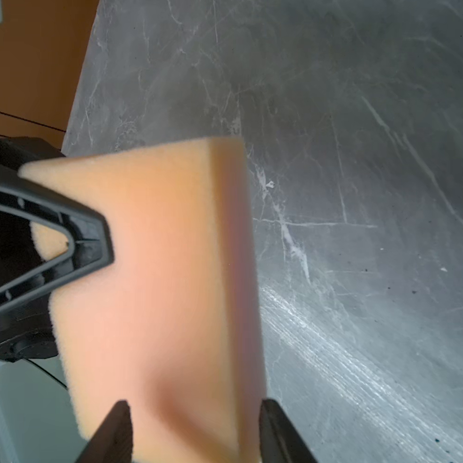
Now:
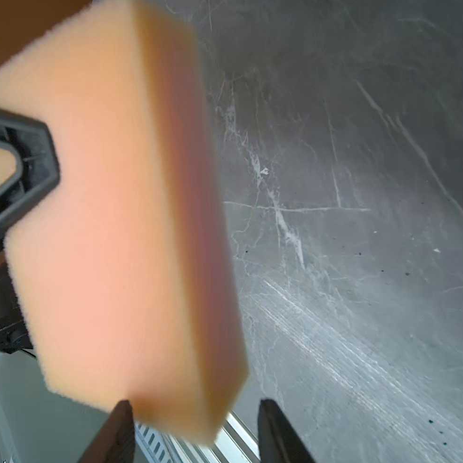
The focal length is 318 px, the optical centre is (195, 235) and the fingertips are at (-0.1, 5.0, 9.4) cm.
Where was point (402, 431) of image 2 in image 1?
[408, 449]
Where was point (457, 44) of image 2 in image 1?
out of view
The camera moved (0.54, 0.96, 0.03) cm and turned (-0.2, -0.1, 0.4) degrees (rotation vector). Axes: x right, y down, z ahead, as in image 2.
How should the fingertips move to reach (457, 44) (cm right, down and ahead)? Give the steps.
Same point in image 1: out of view, so can't triangulate
Estimated depth ≈ 19.6 cm
Right of the camera ≈ 16.2 cm
Down from the camera ≈ -11.0 cm
Offset = (right, down, depth) − fingertips = (16.2, -11.0, 19.6) − (-0.1, 5.0, 9.4) = (16.3, -16.0, 10.2) cm
Between the fingers? no
